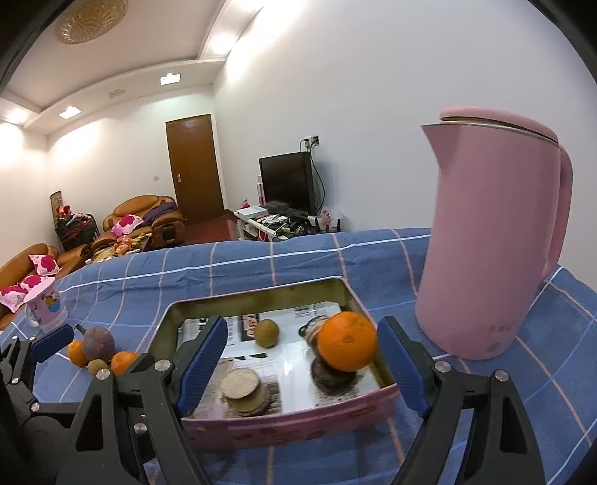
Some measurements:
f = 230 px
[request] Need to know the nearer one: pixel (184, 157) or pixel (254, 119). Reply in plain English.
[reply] Pixel (254, 119) is the nearer one.
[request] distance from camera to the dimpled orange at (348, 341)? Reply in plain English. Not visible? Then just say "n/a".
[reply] Depth: 0.15 metres.
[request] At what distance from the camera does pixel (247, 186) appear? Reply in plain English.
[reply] The camera is 3.01 metres from pixel (247, 186).
